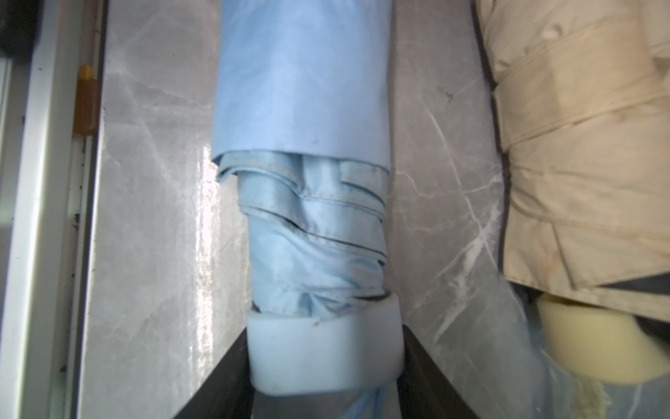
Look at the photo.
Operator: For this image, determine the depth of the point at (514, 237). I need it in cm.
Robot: 10.4 cm
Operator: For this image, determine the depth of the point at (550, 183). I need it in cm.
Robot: 9.1 cm
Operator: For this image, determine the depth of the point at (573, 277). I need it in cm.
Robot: 8.1 cm
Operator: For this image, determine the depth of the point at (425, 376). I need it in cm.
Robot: 6.8 cm
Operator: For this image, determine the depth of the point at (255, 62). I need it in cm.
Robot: 6.8 cm
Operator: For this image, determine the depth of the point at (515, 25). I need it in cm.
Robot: 10.1 cm
